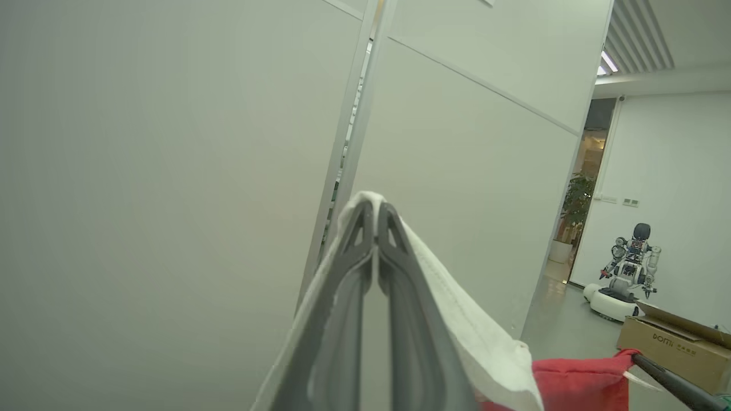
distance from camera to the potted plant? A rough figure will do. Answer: It's 14 ft away.
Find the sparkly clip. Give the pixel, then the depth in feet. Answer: I can't spot any sparkly clip.
